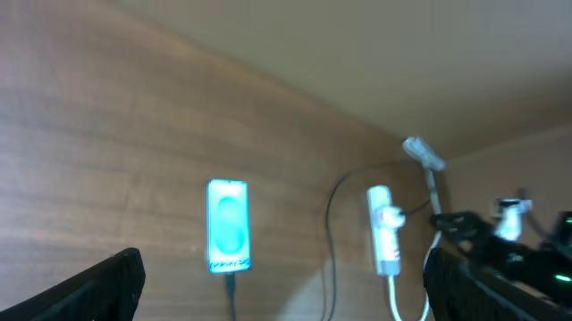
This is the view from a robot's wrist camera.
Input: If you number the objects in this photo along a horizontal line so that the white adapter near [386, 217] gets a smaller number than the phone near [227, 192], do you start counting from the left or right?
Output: right
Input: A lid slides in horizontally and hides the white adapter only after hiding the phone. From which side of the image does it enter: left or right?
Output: left
